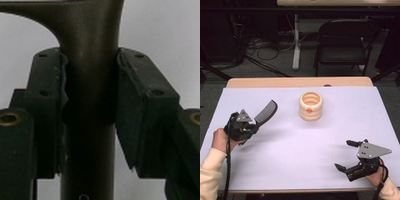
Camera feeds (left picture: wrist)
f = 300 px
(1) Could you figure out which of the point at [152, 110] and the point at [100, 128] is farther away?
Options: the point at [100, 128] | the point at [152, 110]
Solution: the point at [100, 128]
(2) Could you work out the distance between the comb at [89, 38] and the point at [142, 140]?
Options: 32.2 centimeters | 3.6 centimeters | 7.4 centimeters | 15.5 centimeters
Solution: 3.6 centimeters
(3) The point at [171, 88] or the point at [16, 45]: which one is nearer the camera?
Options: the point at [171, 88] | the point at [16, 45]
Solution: the point at [171, 88]
